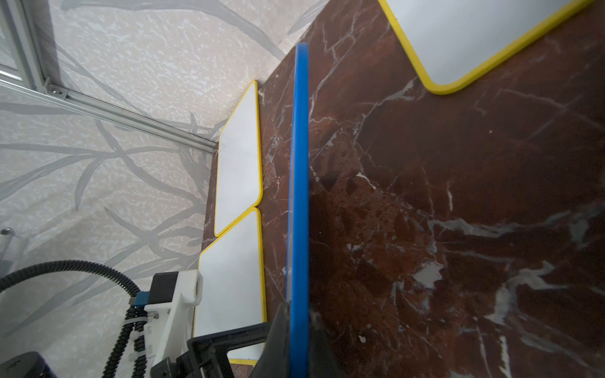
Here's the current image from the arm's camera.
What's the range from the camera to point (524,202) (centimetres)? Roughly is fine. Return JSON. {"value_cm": 12}
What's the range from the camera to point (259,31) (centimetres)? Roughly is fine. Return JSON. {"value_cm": 41}
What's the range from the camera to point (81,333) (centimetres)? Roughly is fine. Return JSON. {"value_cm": 44}
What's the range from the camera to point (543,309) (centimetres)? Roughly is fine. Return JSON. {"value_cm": 11}
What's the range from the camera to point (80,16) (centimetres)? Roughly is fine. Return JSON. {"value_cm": 38}
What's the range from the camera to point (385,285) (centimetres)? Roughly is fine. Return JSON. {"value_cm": 18}
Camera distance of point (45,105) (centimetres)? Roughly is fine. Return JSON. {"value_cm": 50}
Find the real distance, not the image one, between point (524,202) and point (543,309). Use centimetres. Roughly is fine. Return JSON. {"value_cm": 5}
